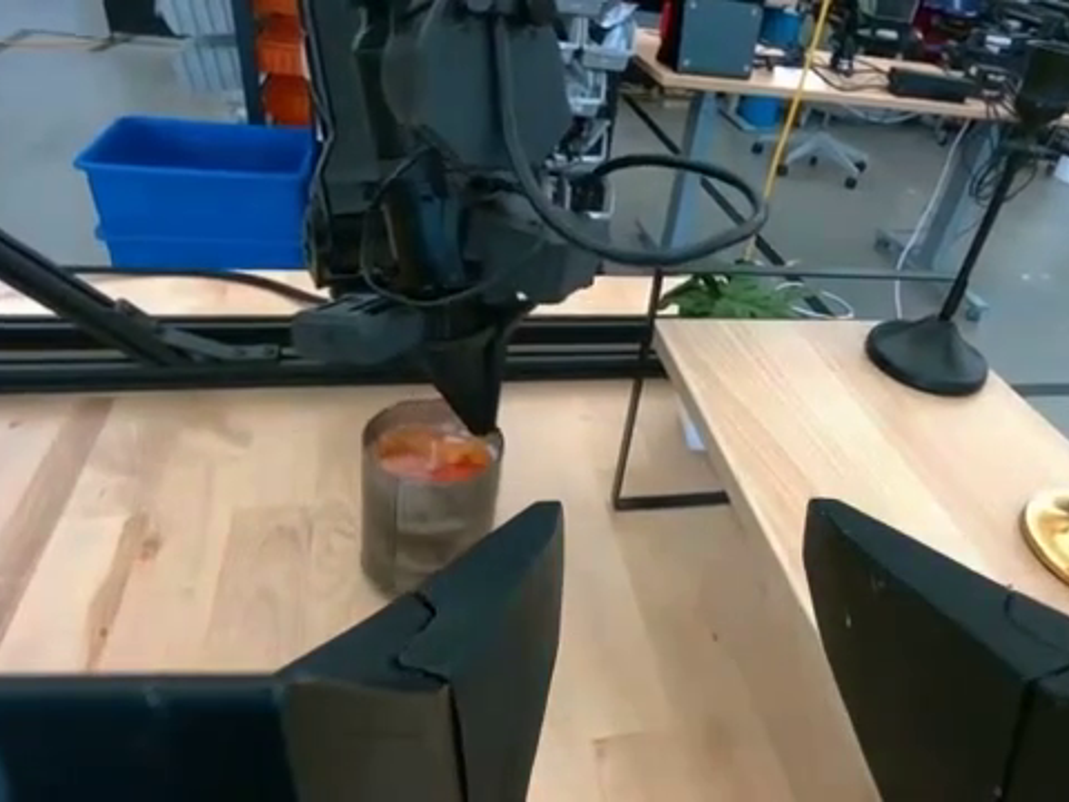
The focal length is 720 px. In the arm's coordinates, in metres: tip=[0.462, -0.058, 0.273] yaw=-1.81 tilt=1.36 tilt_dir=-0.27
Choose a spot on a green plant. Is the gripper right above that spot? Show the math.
Green plant: at (711, 297)
Spot straight below the gripper: below the image
Error right in the image ≈ 0.072 m
Error up in the image ≈ 0.378 m
Image right, in the arm's axes = (cos(yaw), sin(yaw)) = (cos(-1.81), sin(-1.81)) = (-0.237, -0.972)
Image up, in the arm's axes = (-sin(yaw), cos(yaw)) = (0.972, -0.237)
Move = error right × image right + error up × image up = 0.072 × (-0.237, -0.972) + 0.378 × (0.972, -0.237) = (0.350, -0.160) m
New position = tip + move = (0.462, -0.058) + (0.350, -0.160) = (0.812, -0.218) m
Length of the move = √(0.350² + (-0.160)²) = 0.385 m
Lined up (within 0.02 m)? 0.385 ≥ 0.02, so no
